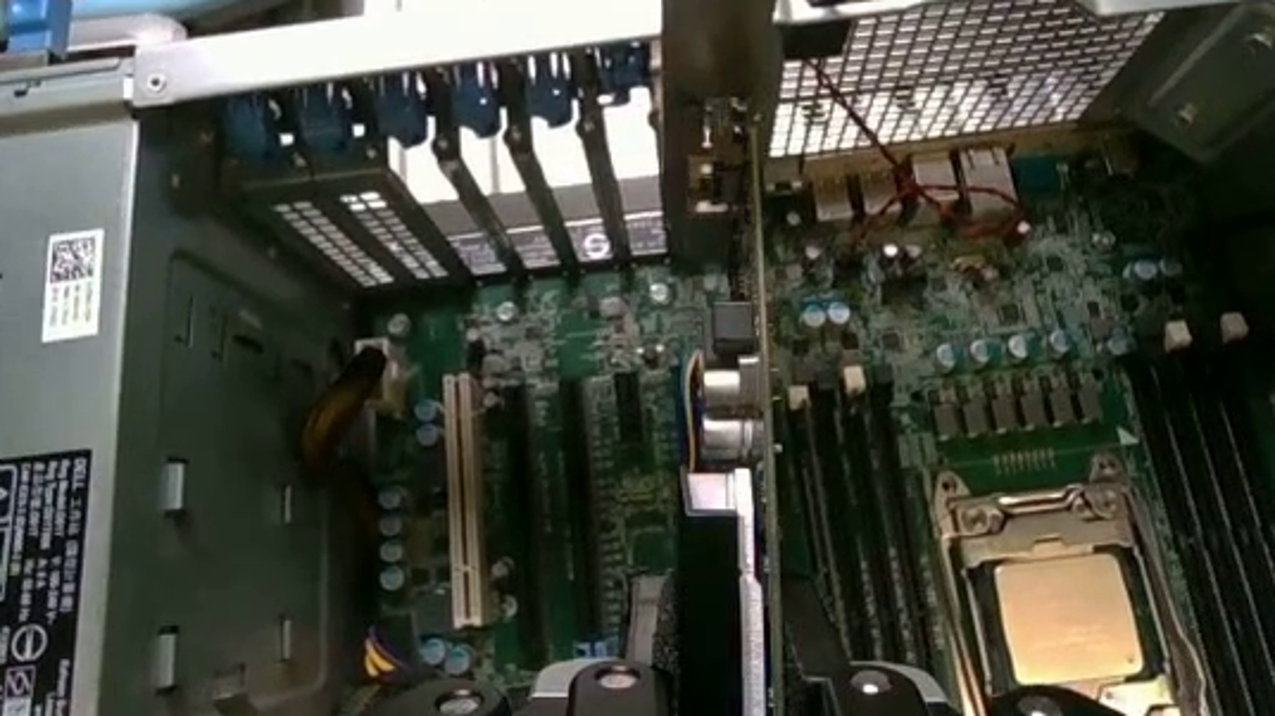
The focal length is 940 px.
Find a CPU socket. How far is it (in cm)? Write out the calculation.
Location: (1059, 598)
Edges: (953, 621), (1168, 591)
Apparent span = √((1168 - 953)² + (621 - 591)²) = 217 px
Real span ≈ 7.3 cm
Depth = focal length × real span / apparent span = 940 × 7.3 / 217 = 31.6 cm
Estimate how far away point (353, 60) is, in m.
0.224
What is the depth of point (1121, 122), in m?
0.334
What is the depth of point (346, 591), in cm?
31.4
